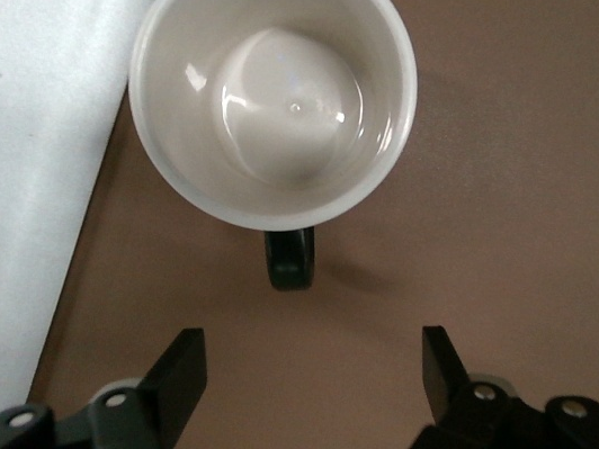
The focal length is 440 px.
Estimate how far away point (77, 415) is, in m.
0.110
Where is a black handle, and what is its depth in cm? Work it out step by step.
Pixel: (288, 249)
Edges: (267, 258), (313, 258)
Size in pixels = 313 - 267 = 46 px
Physical size ~ 1.9 cm
Distance = focal length * physical size / size in pixels = 440 * 1.9 / 46 = 18.2 cm
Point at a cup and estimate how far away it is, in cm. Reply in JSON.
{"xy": [274, 77], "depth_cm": 22.5}
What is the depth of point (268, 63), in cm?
22.4
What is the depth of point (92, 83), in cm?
22.5
